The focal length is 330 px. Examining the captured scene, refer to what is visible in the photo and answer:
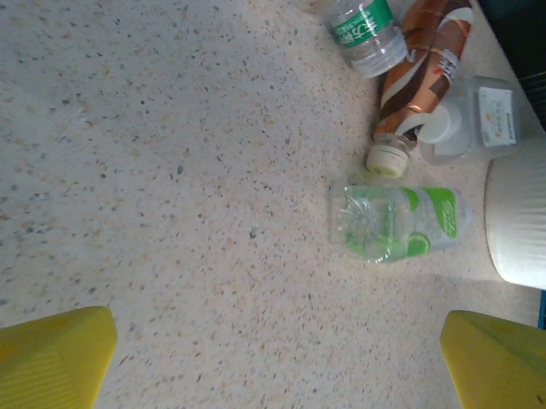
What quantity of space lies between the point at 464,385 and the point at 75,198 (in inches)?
6.71

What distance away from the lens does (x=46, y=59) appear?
0.15 metres

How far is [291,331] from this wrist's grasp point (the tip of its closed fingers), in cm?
16.0

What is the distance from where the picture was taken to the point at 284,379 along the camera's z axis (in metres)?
0.24

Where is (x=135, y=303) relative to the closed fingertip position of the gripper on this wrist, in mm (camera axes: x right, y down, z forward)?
(-75, 19, 83)

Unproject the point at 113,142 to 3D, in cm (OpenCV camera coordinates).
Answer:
(-8.2, -3.2, 17.1)

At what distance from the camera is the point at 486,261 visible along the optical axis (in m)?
0.46

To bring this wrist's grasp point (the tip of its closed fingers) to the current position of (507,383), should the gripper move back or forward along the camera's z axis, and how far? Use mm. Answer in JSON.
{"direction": "back", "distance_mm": 24}

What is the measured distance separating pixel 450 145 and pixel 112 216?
300 millimetres

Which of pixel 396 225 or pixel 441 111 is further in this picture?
pixel 441 111

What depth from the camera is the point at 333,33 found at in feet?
0.89

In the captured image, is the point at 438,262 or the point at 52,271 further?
the point at 438,262

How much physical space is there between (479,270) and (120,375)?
1.467 ft

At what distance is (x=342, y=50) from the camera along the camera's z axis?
27.9cm

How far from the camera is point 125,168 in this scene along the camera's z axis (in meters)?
0.17

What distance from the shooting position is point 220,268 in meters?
0.21

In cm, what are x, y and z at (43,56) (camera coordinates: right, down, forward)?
(-10.7, -6.9, 15.3)

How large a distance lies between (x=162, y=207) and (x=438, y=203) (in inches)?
8.07

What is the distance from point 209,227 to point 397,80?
0.20m

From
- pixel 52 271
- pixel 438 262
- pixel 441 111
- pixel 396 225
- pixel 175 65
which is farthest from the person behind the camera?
pixel 438 262

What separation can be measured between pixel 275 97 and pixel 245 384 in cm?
19.6

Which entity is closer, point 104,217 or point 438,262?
point 104,217

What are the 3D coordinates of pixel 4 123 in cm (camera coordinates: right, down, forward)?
(-11.7, -3.5, 14.4)

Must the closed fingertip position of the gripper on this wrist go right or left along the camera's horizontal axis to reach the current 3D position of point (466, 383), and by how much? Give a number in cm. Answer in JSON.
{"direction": "right", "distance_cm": 4.8}

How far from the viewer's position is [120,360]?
17.1 cm

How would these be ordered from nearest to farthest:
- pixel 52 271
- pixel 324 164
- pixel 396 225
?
pixel 52 271 < pixel 396 225 < pixel 324 164

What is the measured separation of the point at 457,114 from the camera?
1.002ft
